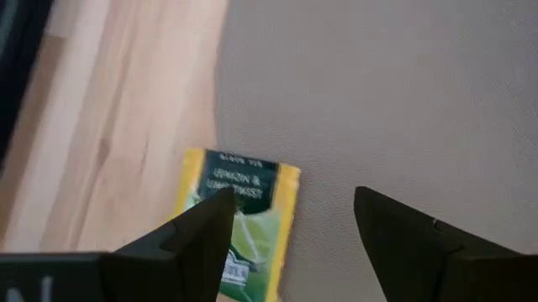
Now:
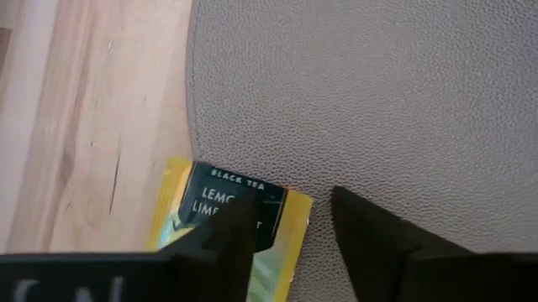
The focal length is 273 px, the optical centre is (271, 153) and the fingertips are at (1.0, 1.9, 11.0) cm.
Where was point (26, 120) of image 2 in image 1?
[74, 111]
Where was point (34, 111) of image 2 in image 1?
[81, 104]
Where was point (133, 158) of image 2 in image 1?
[159, 144]
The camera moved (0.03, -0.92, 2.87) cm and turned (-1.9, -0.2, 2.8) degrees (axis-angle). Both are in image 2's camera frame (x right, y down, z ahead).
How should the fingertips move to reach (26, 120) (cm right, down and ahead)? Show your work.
In image 1: (74, 111)
Lens distortion: small
Corrected for the turn = (74, 111) rotated by (1.9, 0.2, -2.8) degrees = (72, 112)
Parallax in x = 72 - 26 = 46 px
Pixels from centre = 72 - 271 = -199 px
Depth = (focal length * move right - pixels from centre * move ahead) / parallax = (273 * 0.03 - (-199) * 2.87) / 46 = (8.19 - (-571.13)) / 46 = 579.32 / 46 = 12.6 cm
Right of the camera ~ -11.5 cm
Down from the camera ~ -1.6 cm
Offset = (right, down, depth) - fingertips = (-11.5, -1.6, 12.6) - (1.0, 1.9, 11.0) = (-12.5, -3.5, 1.6) cm
Between the fingers? no
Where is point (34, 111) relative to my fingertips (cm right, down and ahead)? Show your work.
In image 1: (81, 104)
Lens distortion: small
Corrected for the turn = (81, 104) rotated by (1.9, 0.2, -2.8) degrees = (79, 104)
Parallax in x = 79 - 34 = 45 px
Pixels from centre = 79 - 271 = -192 px
Depth = (focal length * move right - pixels from centre * move ahead) / parallax = (273 * 0.03 - (-192) * 2.87) / 45 = (8.19 - (-551.04)) / 45 = 559.23 / 45 = 12.4 cm
Right of the camera = (x - centre x) * depth / focal length = (34 - 271) * 12.4 / 273 = -10.8 cm
Down from the camera = (y - centre y) * depth / focal length = (111 - 153) * 12.4 / 273 = -1.9 cm
Offset = (right, down, depth) - fingertips = (-10.8, -1.9, 12.4) - (1.0, 1.9, 11.0) = (-11.8, -3.8, 1.4) cm
Between the fingers? no
